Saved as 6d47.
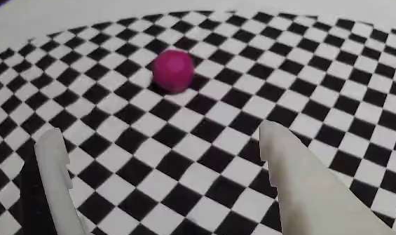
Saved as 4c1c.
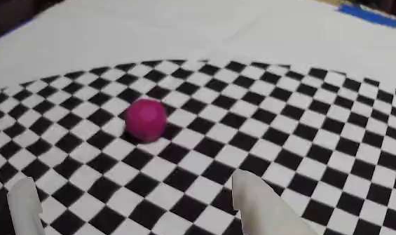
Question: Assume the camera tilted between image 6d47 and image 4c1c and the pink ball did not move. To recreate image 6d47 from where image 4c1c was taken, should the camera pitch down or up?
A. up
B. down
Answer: B. down

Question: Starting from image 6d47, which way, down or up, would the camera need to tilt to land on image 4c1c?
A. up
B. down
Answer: A. up

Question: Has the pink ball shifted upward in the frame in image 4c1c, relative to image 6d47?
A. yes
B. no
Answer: B. no

